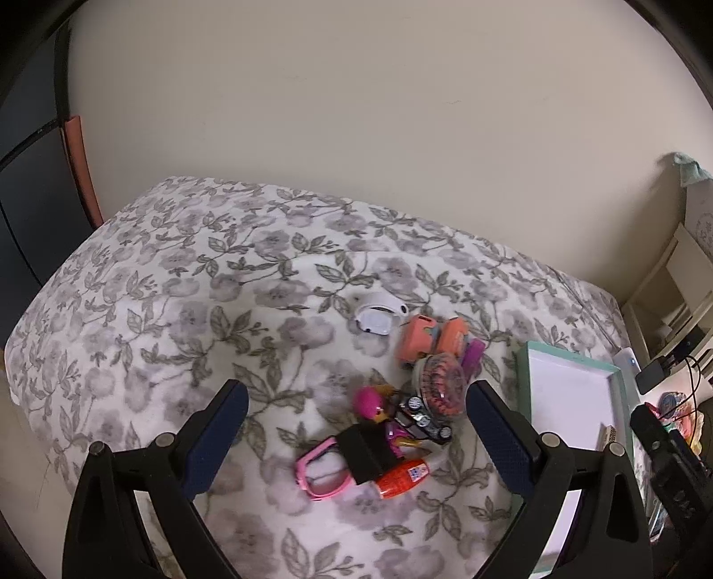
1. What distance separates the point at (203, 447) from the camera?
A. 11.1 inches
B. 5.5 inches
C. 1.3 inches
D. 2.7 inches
D. 2.7 inches
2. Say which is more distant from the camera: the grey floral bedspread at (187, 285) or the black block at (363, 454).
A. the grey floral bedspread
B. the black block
A. the grey floral bedspread
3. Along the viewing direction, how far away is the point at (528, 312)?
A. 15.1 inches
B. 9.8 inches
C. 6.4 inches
A. 15.1 inches
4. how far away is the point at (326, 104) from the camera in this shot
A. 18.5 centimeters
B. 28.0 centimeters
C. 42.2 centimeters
C. 42.2 centimeters
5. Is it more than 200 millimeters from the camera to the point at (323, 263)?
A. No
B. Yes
B. Yes
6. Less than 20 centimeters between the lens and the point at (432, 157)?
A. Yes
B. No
B. No
